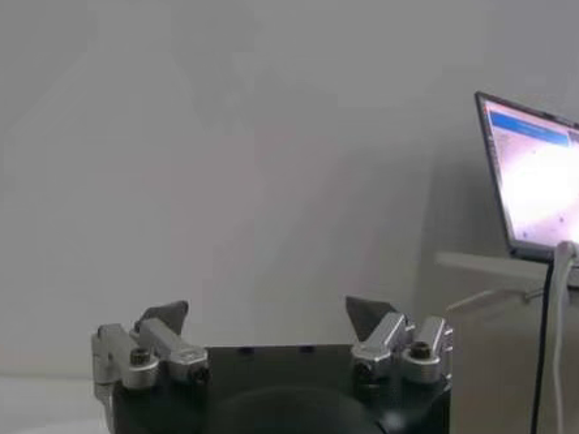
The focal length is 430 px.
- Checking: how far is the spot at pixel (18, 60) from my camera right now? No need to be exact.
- ~19 in
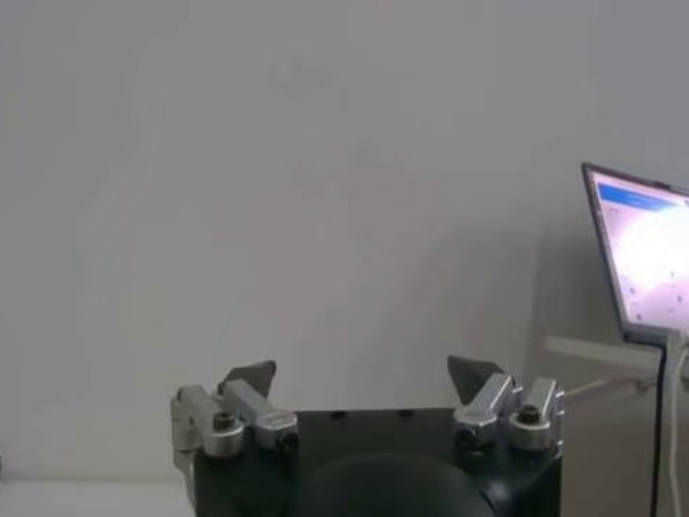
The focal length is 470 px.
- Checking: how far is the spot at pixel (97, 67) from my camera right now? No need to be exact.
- ~21 in
